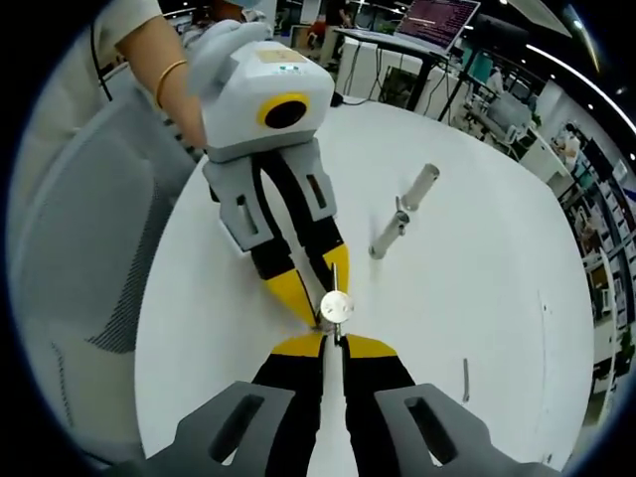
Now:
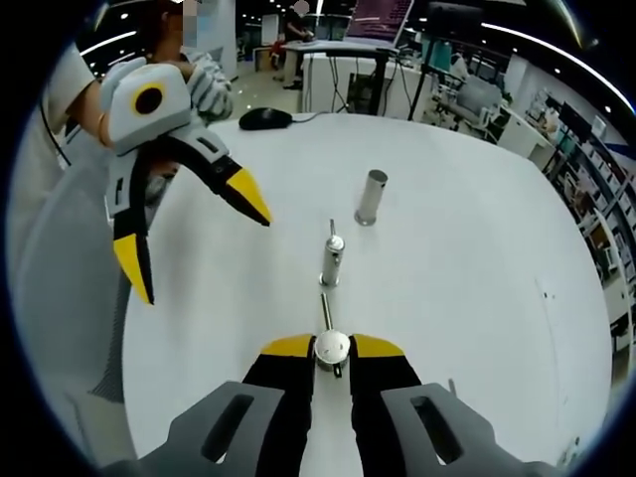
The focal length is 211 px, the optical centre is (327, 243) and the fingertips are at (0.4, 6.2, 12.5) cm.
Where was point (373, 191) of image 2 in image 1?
[425, 182]
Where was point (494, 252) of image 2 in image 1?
[508, 260]
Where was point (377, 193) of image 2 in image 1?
[427, 183]
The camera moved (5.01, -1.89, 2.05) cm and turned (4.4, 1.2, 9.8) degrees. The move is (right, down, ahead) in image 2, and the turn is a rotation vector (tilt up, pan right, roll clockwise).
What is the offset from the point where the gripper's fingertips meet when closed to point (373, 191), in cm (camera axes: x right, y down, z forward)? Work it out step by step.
Match in image 1: (425, 182)
Lens distortion: too large to triangulate
Depth ~ 19.8 cm
Right of the camera ~ 4.5 cm
Down from the camera ~ -5.0 cm
Offset = (right, down, depth) - fingertips = (4.5, -5.0, 19.8) - (0.4, 6.2, 12.5) = (4.1, -11.2, 7.3) cm
Would closing now pinch that exact spot? no
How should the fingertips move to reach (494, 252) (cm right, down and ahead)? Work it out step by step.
Match in image 1: (508, 260)
Lens distortion: too large to triangulate
Depth ~ 23.2 cm
Right of the camera ~ 23.8 cm
Down from the camera ~ 1.4 cm
Offset = (right, down, depth) - fingertips = (23.8, 1.4, 23.2) - (0.4, 6.2, 12.5) = (23.4, -4.8, 10.7) cm
Would closing now pinch that exact spot? no
